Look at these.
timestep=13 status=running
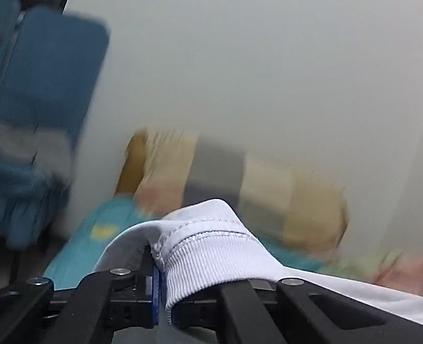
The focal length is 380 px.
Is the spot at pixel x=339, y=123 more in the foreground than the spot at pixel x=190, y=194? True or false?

false

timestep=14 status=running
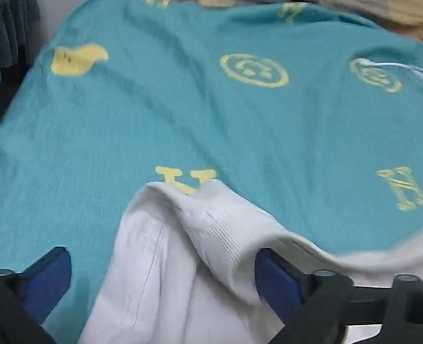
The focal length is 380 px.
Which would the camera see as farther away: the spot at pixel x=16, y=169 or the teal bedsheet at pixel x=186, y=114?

the teal bedsheet at pixel x=186, y=114

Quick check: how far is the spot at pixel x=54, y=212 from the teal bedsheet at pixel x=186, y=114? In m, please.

0.12 m

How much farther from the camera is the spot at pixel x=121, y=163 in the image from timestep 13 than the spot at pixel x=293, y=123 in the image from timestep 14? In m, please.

1.13 m

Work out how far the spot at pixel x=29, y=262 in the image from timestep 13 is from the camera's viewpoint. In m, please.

1.27 m

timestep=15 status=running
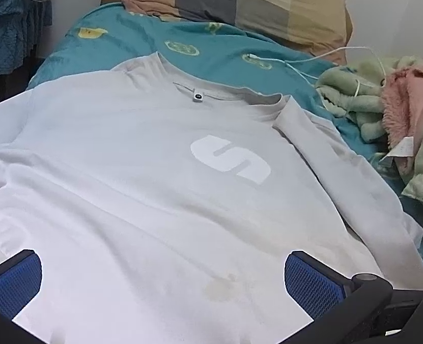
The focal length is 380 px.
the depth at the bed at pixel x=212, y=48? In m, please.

0.84 m

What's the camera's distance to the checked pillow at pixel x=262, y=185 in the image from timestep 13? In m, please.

1.23 m

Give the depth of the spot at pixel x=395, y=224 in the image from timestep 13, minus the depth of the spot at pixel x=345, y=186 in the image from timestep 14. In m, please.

1.26 m

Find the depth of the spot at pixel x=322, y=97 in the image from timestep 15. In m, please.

0.88 m

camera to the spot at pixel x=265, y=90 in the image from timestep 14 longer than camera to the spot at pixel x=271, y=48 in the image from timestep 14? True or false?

false

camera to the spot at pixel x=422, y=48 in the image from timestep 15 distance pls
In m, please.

1.24 m

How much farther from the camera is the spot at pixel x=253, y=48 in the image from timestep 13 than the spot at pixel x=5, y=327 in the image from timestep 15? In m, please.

1.32 m

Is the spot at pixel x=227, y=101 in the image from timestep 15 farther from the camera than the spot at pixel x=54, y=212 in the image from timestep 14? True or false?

true

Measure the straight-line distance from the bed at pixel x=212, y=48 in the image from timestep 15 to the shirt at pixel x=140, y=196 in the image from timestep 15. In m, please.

0.58 m

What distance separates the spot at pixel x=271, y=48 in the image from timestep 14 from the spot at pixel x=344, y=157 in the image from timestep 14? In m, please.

0.17 m

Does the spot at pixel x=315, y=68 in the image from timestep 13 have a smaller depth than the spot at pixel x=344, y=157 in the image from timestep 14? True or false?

false

